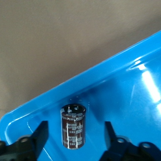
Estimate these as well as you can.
Input: open gripper how much for the brown cylindrical capacitor @ 73,126? Answer in a sentence.
Output: It's about 2.5 cm across.
Input: Estimate the physical length of the brown cylindrical capacitor @ 73,126 from the picture. Tell me briefly.
Output: Somewhere around 4.9 cm.
Input: If I'm looking through this camera, how far away is the brown cylindrical capacitor @ 73,126? Answer in a sentence.
Output: I'd say 13.6 cm.
